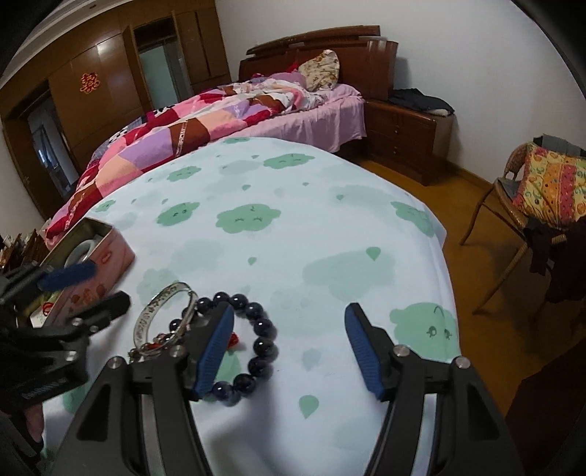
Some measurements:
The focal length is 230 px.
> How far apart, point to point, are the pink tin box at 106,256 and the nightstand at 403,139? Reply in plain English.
The pink tin box at 106,256 and the nightstand at 403,139 are 58.5 inches apart.
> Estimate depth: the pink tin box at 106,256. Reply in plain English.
From where the picture was taken, the pink tin box at 106,256 is about 7.3 inches away.
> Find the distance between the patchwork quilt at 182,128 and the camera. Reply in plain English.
The patchwork quilt at 182,128 is at a depth of 33.1 inches.
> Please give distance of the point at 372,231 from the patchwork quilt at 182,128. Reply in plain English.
Straight-line distance, the point at 372,231 to the patchwork quilt at 182,128: 39.9 inches.
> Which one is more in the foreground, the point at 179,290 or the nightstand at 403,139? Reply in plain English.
Depth-wise, of the point at 179,290 and the nightstand at 403,139, the nearer is the point at 179,290.
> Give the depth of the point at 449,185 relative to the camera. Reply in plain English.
The scene depth at the point at 449,185 is 46.3 inches.
